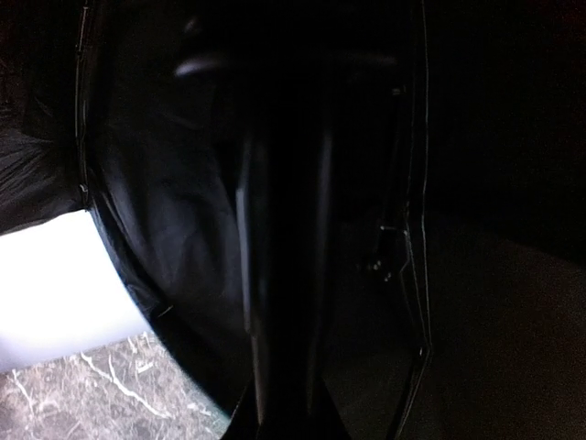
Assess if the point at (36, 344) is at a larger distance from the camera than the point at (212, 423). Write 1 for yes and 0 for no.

1

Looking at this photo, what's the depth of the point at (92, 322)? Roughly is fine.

23 inches

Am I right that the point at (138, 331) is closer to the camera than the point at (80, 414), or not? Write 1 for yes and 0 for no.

0

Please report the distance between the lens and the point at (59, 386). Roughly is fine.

16 inches

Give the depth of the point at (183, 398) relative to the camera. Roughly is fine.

18 inches

